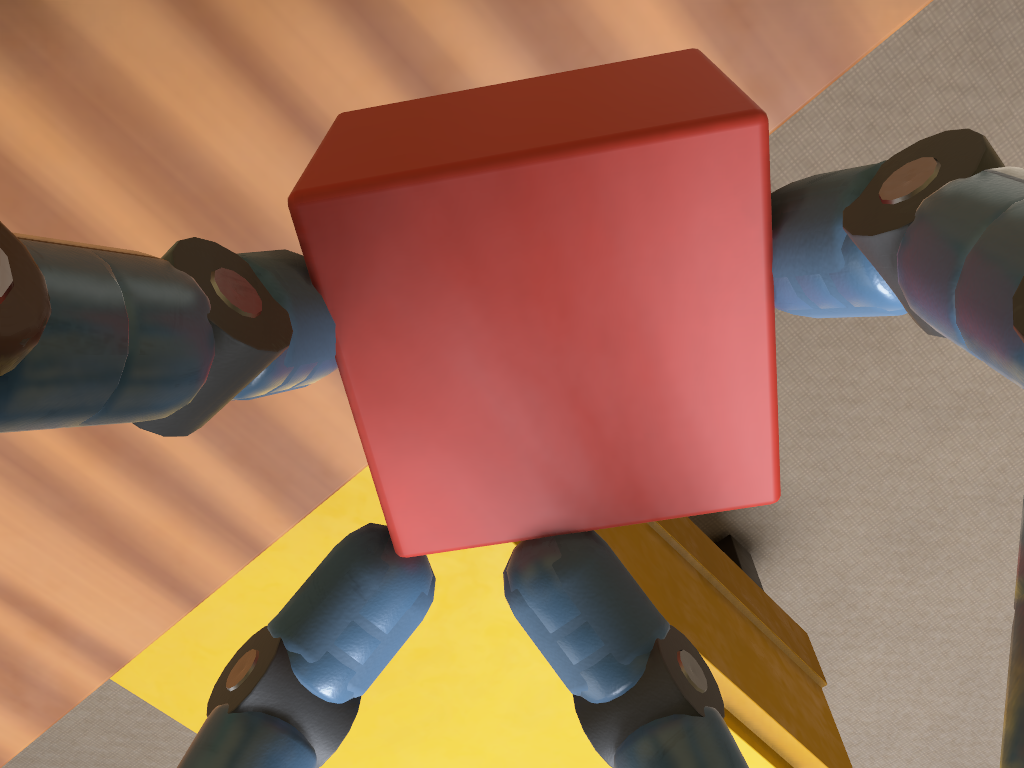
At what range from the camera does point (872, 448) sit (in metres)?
1.419

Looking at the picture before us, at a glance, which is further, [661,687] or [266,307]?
[661,687]

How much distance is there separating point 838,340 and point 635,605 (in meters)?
1.256

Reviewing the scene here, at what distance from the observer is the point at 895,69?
1144mm

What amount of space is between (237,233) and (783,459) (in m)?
1.226

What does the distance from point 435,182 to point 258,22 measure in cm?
20.4

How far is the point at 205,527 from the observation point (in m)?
0.399

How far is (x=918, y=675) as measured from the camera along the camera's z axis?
65.30 inches

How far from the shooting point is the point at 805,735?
110.0cm

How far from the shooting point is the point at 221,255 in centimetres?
12.5

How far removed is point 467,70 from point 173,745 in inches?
68.99

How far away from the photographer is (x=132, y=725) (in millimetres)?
1709

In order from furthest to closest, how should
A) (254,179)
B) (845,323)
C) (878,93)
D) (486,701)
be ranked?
(845,323)
(878,93)
(486,701)
(254,179)

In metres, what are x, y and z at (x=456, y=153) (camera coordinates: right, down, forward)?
(-0.008, -0.034, 0.134)

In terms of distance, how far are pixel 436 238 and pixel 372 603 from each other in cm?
6.8

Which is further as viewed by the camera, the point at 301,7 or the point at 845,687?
the point at 845,687

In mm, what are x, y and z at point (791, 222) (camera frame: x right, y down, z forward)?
(41, -24, 134)

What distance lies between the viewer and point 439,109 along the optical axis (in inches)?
6.31

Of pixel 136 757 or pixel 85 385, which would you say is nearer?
pixel 85 385

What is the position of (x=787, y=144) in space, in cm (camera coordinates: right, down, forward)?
(35.9, -31.2, 118.9)

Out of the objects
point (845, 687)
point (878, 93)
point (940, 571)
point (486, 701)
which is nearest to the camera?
point (486, 701)

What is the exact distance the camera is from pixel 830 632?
63.23 inches

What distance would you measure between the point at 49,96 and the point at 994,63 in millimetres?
1168
